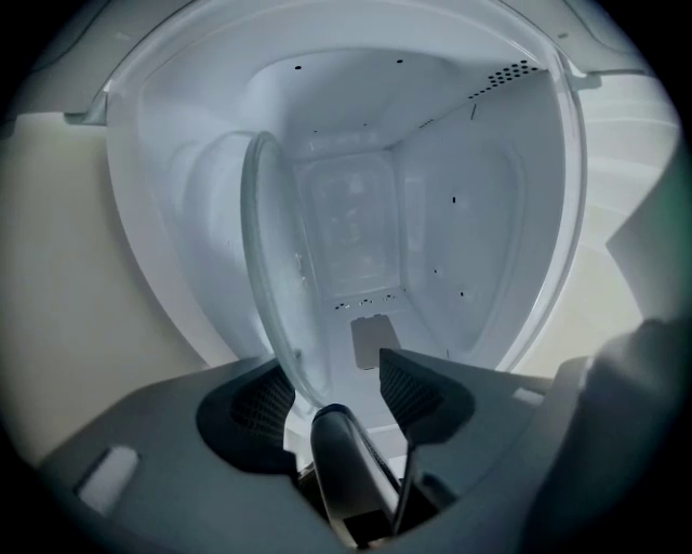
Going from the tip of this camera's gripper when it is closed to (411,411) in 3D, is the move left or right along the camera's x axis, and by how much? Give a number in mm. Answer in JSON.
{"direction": "right", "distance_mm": 23}

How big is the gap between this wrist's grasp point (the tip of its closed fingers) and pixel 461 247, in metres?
0.16

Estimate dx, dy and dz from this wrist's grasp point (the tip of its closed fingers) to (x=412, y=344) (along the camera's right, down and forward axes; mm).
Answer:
(95, 52, 116)

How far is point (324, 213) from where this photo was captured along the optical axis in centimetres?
28.1

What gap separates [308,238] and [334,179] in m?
0.12

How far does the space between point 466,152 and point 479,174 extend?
24 mm

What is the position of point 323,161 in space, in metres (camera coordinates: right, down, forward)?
(-0.034, -0.187, 0.236)

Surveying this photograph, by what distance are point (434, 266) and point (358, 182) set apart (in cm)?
18.6

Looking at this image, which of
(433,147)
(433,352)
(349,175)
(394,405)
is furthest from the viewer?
(349,175)

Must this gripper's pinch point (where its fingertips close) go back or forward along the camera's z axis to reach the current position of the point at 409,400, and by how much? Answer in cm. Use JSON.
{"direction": "back", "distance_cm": 4.9}

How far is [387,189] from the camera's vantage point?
0.860 ft

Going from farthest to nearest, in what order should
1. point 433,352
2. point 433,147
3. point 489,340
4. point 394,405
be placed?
point 433,352
point 433,147
point 489,340
point 394,405

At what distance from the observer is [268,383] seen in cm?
6.4

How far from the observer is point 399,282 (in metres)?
0.35

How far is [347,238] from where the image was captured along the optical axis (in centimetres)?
30.6

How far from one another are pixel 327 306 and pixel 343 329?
7.3cm

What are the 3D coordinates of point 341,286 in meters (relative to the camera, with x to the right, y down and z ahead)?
(-0.008, 0.024, 0.352)

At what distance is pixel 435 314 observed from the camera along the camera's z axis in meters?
0.23

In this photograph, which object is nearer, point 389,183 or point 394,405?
point 394,405

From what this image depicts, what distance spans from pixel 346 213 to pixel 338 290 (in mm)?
162

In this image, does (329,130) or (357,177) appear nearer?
(329,130)

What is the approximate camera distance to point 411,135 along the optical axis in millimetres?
159

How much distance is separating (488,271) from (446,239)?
80mm

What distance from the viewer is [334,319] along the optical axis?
30.0cm

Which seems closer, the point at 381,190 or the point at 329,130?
the point at 329,130

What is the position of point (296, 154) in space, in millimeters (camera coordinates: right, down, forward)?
(-70, -176, 201)

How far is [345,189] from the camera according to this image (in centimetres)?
26.3
